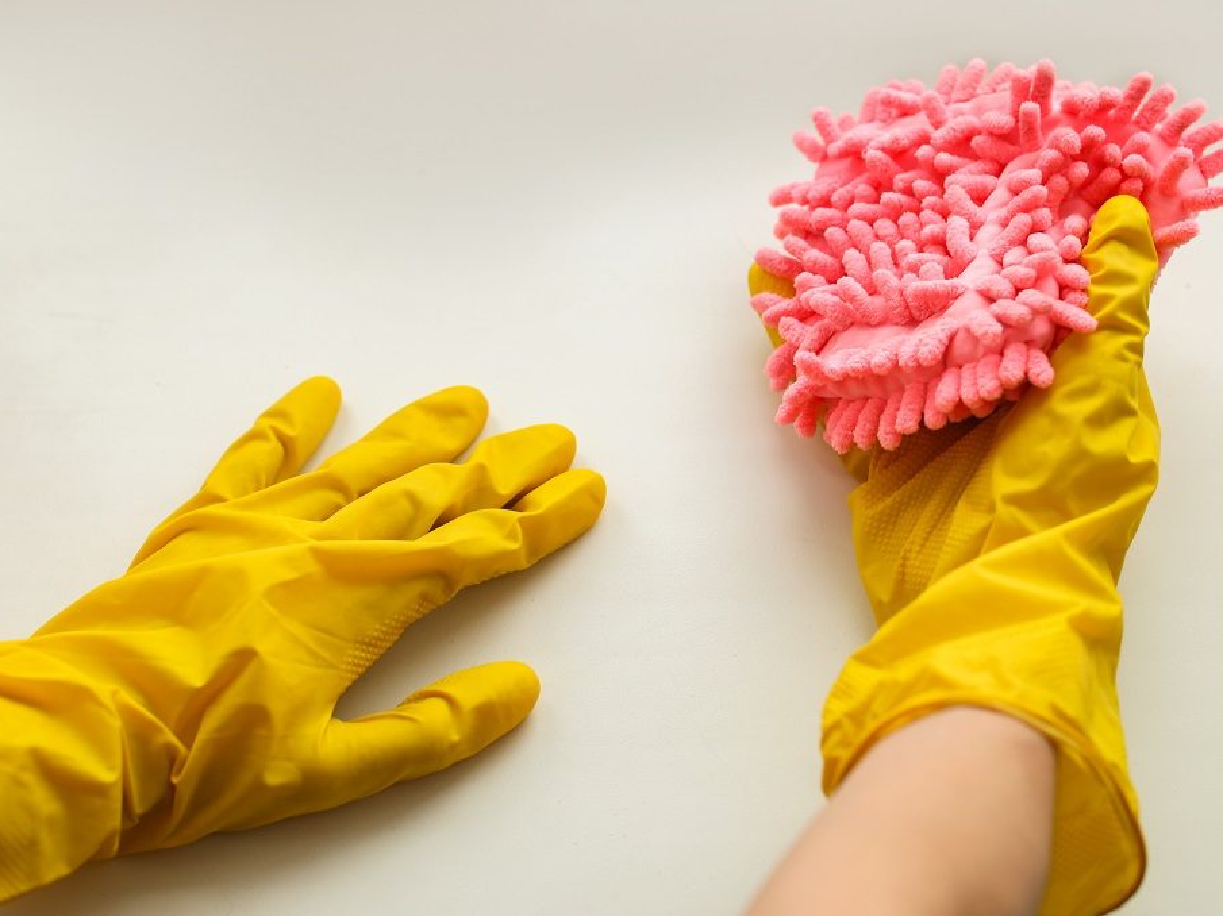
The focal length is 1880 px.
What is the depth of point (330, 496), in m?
0.615
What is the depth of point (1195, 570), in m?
0.621
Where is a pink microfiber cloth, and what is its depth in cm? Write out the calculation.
Pixel: (964, 238)
Edges: (769, 376), (1172, 93)
Size in the image = √((1172 - 769)² + (376 - 93)²) = 492 px
True size ≈ 15.5 cm
Distance from the camera = focal length · true size / size in the image = 1880 · 15.5 / 492 = 59.2 cm
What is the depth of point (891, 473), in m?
0.605
